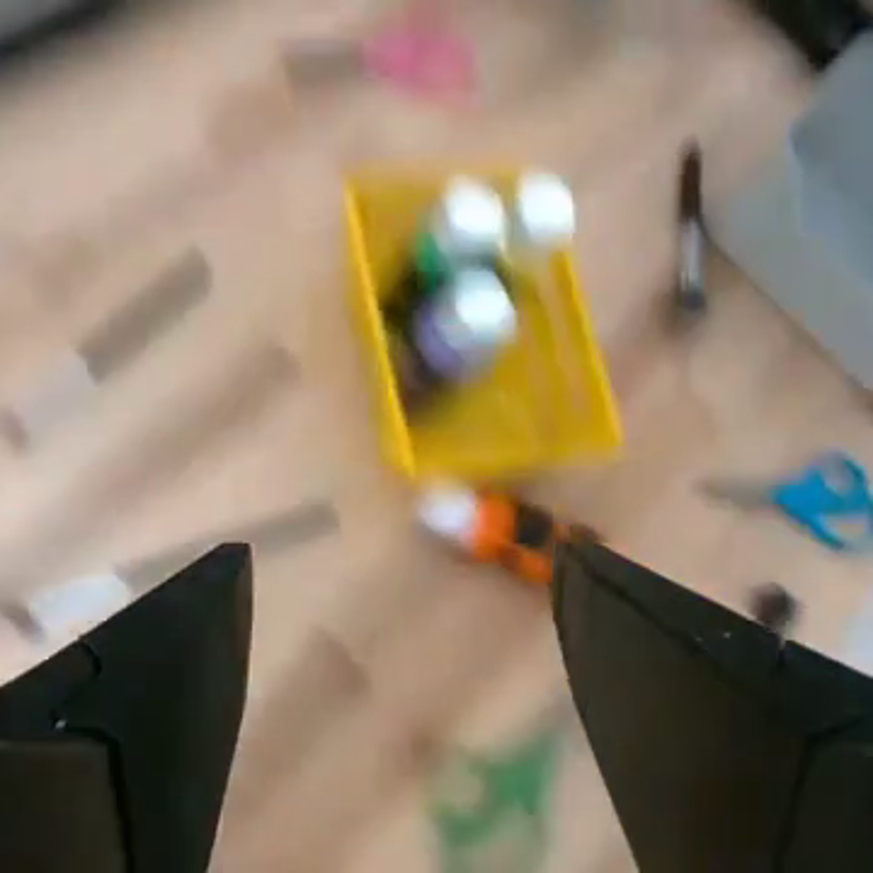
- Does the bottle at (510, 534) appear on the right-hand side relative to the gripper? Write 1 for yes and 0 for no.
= 1
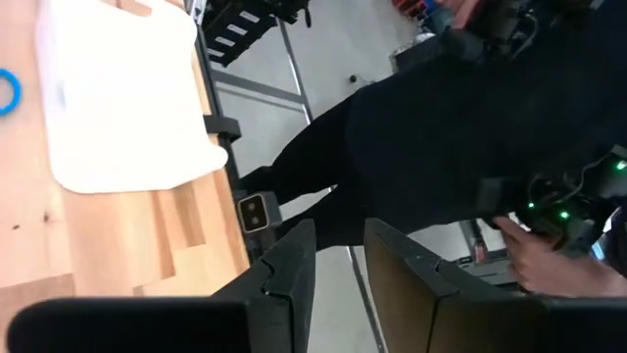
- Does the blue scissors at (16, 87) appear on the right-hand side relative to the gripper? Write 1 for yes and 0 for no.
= 0
